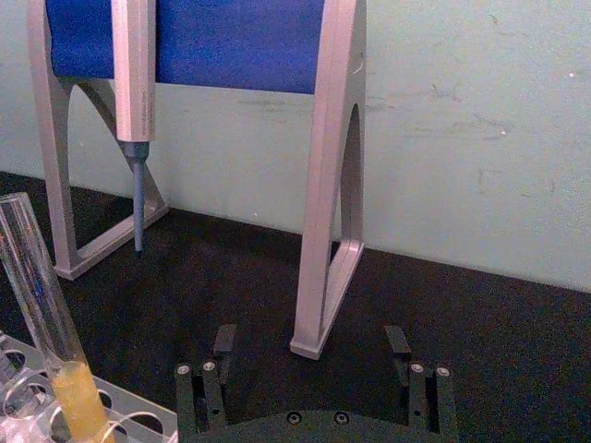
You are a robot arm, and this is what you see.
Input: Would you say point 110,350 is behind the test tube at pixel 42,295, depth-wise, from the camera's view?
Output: Yes.
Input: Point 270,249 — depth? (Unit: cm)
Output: It's about 43.9 cm away.
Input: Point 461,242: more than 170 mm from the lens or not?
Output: Yes.
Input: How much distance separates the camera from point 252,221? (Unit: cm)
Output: 49.3 cm from the camera.
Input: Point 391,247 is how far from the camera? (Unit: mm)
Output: Depth: 431 mm.
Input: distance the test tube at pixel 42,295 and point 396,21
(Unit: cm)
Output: Looks like 33.1 cm.
